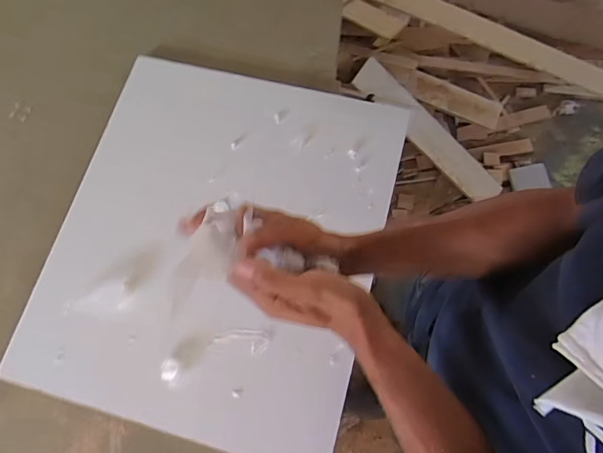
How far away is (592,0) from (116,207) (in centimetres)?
168.5

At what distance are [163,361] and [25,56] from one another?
61.4 cm

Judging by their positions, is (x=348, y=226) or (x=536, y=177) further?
(x=536, y=177)

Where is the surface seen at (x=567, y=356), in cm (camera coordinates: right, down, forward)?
(15.8, 7.7, 27.2)

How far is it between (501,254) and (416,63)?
104.6 centimetres

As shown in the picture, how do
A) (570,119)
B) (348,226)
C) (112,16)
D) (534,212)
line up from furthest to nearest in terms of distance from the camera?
(570,119)
(112,16)
(348,226)
(534,212)

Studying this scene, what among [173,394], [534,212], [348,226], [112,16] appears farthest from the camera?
[112,16]

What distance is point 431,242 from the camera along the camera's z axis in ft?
1.532

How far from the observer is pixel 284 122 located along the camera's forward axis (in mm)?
741

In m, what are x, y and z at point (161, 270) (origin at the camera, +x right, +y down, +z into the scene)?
(-0.206, 0.066, 0.676)

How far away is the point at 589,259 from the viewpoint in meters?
0.317

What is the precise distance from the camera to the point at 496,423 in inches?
15.04

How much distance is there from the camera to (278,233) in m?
0.430

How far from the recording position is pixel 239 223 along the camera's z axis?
42.8cm

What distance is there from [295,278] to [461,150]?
3.824 ft

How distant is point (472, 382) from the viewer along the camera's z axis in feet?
1.384

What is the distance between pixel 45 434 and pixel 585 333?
674 mm

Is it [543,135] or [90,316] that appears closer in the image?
[90,316]

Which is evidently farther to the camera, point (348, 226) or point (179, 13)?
point (179, 13)

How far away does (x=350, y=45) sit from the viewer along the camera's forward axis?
1.343 m

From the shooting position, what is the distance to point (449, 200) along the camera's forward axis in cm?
153.2

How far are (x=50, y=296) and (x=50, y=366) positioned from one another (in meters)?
0.099

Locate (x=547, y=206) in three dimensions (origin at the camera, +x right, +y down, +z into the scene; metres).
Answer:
(0.247, -0.020, 0.460)
